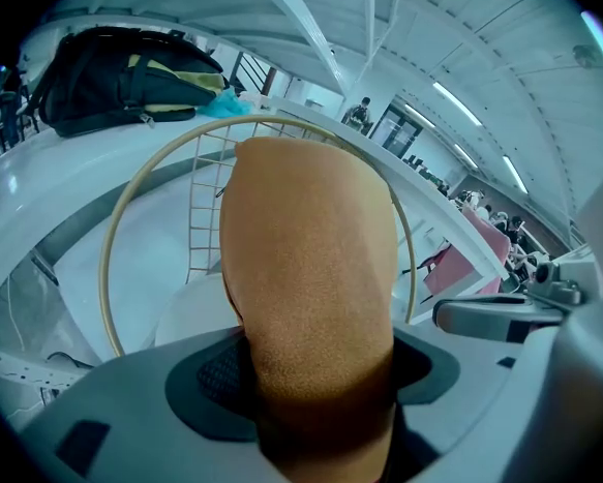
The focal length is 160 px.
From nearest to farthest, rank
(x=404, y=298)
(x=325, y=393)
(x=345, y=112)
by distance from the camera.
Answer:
(x=325, y=393) < (x=404, y=298) < (x=345, y=112)

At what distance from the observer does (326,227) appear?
6.8 cm

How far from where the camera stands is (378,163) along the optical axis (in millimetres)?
279

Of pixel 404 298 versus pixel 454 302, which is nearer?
pixel 454 302

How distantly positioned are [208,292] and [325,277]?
0.902 feet

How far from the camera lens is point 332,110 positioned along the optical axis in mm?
3613

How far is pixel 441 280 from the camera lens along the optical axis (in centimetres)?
80.7

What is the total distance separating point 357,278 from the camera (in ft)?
0.201

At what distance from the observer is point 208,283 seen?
26.5 centimetres

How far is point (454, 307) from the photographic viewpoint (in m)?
0.082

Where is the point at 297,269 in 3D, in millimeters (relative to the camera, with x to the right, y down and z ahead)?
(-2, 11, 62)

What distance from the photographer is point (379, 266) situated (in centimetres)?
6.8

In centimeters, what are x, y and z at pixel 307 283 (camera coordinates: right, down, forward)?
(0.2, 1.7, 6.0)

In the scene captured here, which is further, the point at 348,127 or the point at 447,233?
the point at 447,233

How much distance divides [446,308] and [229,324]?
0.964 ft

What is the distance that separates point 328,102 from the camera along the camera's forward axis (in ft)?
11.459

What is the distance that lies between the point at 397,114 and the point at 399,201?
6199 millimetres

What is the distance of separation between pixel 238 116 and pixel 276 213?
0.232 m

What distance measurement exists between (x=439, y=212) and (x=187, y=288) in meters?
0.529

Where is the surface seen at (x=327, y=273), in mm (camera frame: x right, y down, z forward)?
(10, 13, 61)

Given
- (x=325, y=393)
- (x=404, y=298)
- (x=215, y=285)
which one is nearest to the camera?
(x=325, y=393)

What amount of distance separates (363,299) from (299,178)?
0.205 feet
